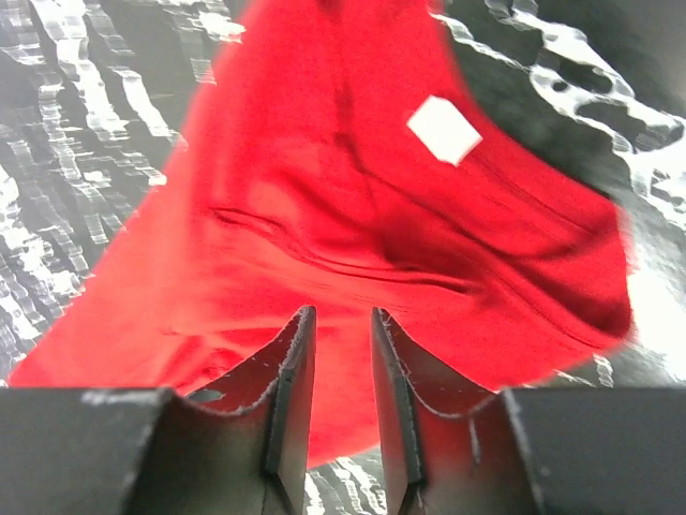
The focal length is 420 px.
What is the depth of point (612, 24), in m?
0.175
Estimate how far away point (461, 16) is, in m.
0.201
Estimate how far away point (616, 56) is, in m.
0.178
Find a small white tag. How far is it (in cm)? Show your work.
Pixel: (442, 128)
Opposite edges: (421, 105), (466, 154)
Apparent size = sqrt((466 - 421)^2 + (154 - 105)^2) = 67 px
Real size: about 3.4 cm
Depth = focal length * real size / apparent size = 420 * 3.4 / 67 = 21.3 cm
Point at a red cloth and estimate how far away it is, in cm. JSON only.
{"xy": [303, 195], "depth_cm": 25.4}
